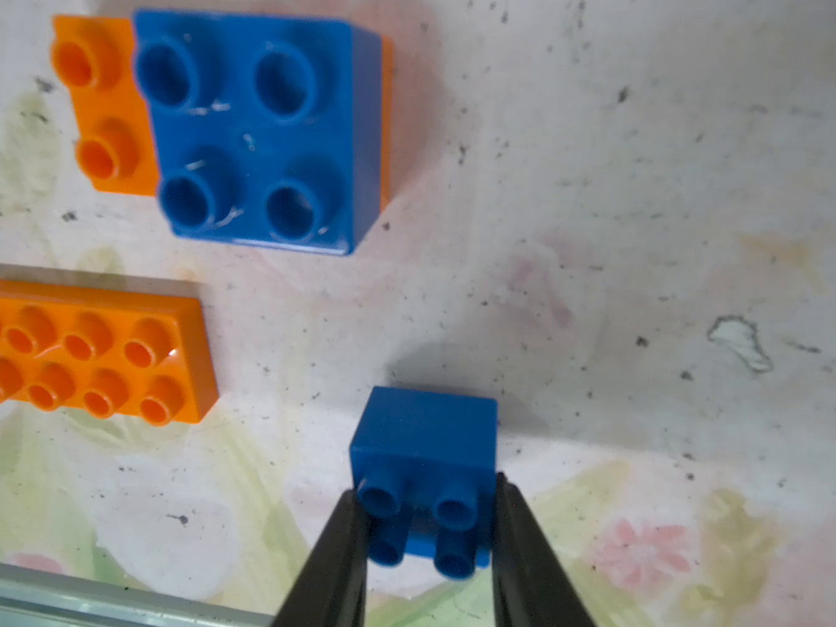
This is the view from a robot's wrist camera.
Measured against the claw, the long orange brick at (84, 353) lies left.
To center the small blue brick at (424, 424) on the tool axis, the gripper moves 0.1 cm left and 1.7 cm up.
Moving straight along its axis, the tool tip reaches the level of the long orange brick at (84, 353) after 2.2 cm.
Aligning the fingers with the long orange brick at (84, 353), as seen in the wrist camera, takes a vertical move of 2.4 cm up.
